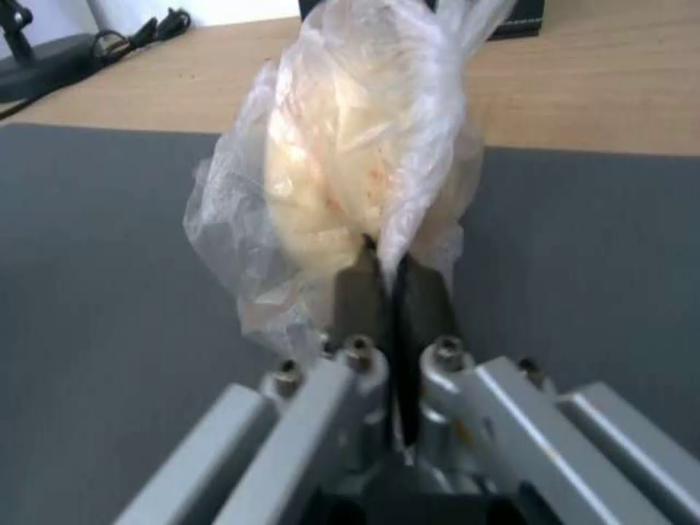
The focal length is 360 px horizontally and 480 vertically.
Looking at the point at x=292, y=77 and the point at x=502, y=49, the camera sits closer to the point at x=292, y=77.
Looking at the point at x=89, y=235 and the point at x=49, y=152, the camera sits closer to the point at x=89, y=235.
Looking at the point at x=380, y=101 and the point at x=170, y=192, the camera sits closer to the point at x=380, y=101.
